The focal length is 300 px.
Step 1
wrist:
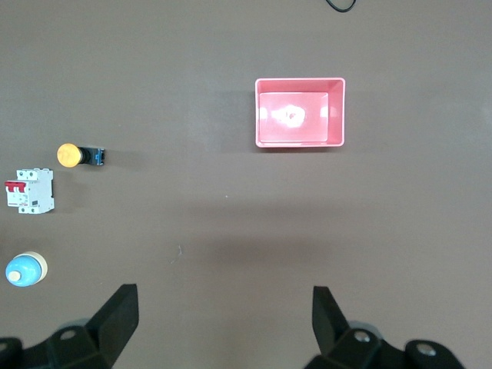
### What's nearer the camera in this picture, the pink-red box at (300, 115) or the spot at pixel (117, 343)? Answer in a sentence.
In the comparison between the pink-red box at (300, 115) and the spot at pixel (117, 343), the closer to the camera is the spot at pixel (117, 343).

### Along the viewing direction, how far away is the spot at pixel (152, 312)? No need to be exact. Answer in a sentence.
The photo places the spot at pixel (152, 312) at a depth of 590 millimeters.

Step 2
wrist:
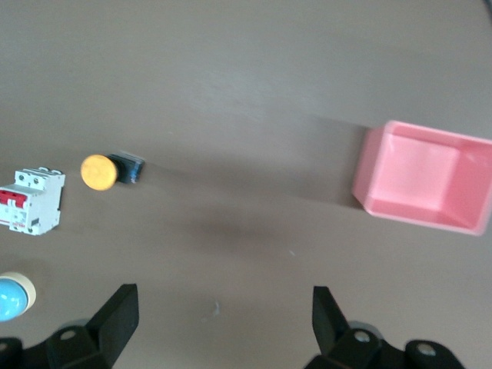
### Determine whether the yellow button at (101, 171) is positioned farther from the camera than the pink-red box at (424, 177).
no

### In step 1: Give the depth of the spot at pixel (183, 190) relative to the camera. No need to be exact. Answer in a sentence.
The range from the camera to the spot at pixel (183, 190) is 563 millimeters.

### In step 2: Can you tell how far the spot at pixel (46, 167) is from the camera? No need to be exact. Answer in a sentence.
The distance between the camera and the spot at pixel (46, 167) comes out to 397 millimeters.

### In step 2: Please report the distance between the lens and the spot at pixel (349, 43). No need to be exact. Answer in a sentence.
The range from the camera to the spot at pixel (349, 43) is 378 millimeters.

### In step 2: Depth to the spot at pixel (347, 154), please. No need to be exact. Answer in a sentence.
The spot at pixel (347, 154) lies at roughly 404 millimeters from the camera.

